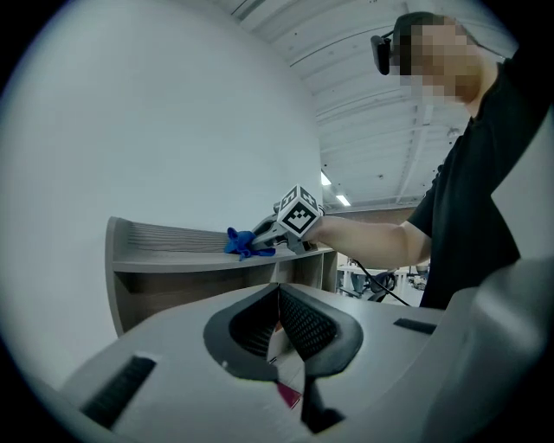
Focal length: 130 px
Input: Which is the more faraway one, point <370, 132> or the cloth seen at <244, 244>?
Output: My answer is point <370, 132>.
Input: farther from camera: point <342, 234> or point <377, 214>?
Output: point <377, 214>
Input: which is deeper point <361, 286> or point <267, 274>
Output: Point <361, 286> is the farther one.
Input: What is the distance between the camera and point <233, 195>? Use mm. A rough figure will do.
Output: 382 mm or so.
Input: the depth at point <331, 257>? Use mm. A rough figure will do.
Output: 737 mm.
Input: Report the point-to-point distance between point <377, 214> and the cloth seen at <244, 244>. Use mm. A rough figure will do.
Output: About 5734 mm apart.
